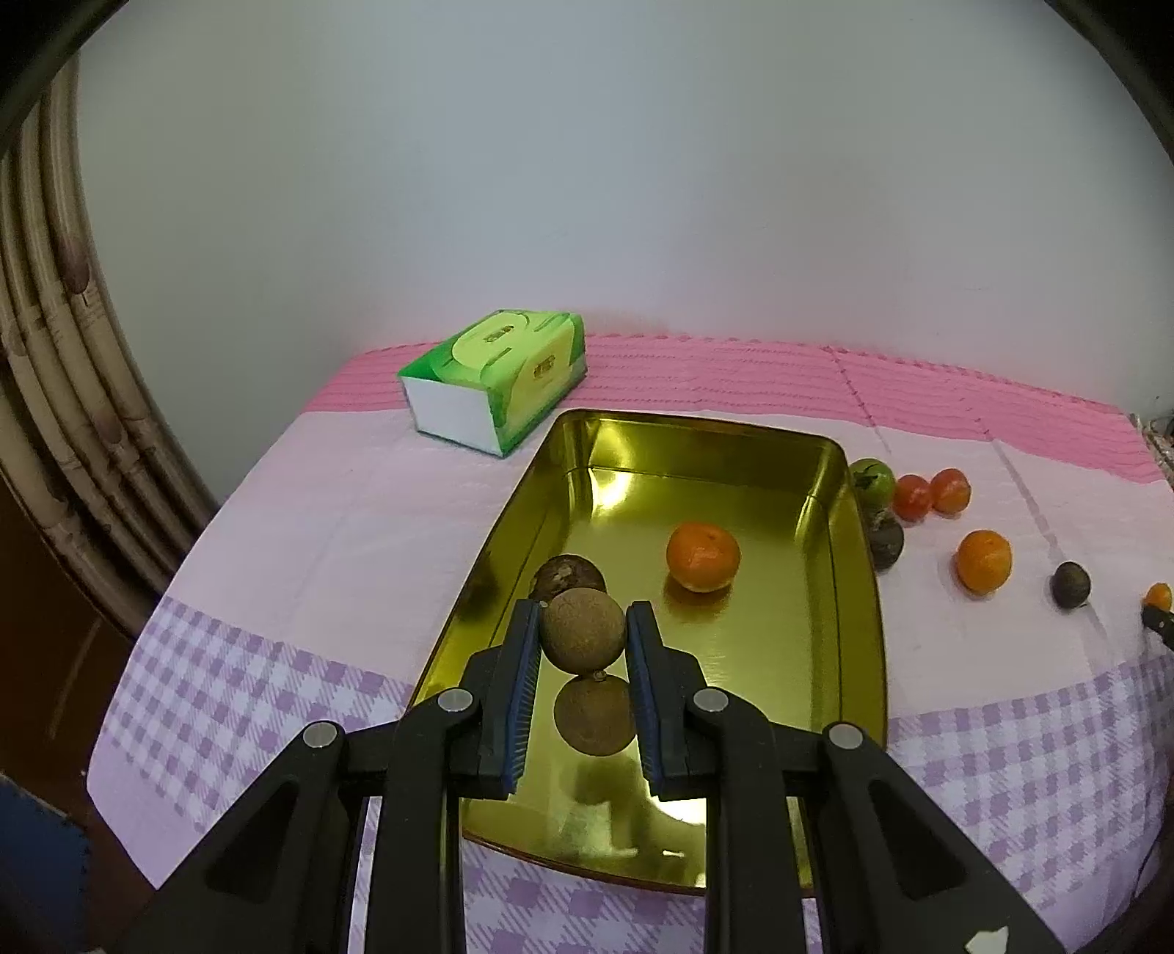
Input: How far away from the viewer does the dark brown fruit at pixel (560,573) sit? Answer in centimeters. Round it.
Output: 21 cm.
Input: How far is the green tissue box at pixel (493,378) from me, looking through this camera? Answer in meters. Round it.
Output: 0.29 m.
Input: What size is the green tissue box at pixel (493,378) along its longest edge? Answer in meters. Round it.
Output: 0.16 m.
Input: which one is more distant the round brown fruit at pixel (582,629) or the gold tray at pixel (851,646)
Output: The gold tray.
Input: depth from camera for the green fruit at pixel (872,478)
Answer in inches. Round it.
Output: 9 in.
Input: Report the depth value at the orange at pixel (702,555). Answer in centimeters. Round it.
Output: 21 cm.
